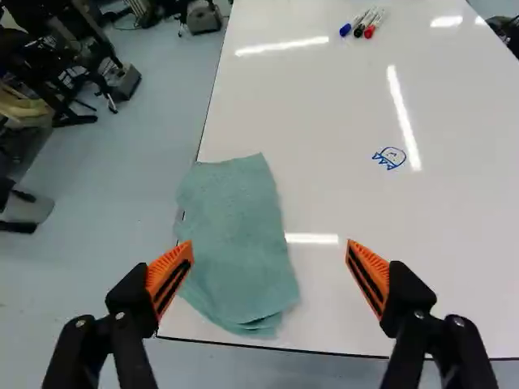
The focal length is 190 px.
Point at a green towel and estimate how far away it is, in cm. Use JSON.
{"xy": [234, 243], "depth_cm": 24.9}
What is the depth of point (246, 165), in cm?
32.0
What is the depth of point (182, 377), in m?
0.861
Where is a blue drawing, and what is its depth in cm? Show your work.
Pixel: (389, 158)
Endpoints: (382, 149), (399, 166)
Apparent span = √((399 - 382)² + (166 - 149)²) = 24 px
Real span ≈ 3.6 cm
Depth = focal length · real span / apparent span = 190 · 3.6 / 24 = 28.5 cm
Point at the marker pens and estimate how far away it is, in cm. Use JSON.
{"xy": [363, 23], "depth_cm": 42.6}
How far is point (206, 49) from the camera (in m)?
2.013
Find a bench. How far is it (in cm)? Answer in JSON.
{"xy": [324, 96], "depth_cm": 37.3}
